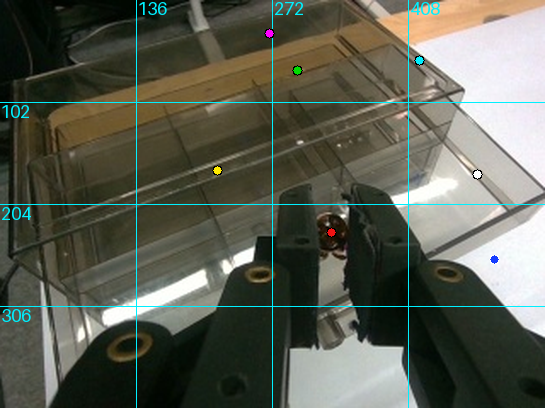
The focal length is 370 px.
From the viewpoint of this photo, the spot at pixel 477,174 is 202 millimetres away.
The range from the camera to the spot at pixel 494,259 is 249 millimetres.
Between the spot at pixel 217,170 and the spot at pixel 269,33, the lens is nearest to the spot at pixel 217,170.
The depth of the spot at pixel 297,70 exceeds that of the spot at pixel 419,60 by 77 millimetres.
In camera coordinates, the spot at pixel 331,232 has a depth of 110 millimetres.
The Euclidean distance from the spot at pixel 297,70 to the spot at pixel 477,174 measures 160 millimetres.
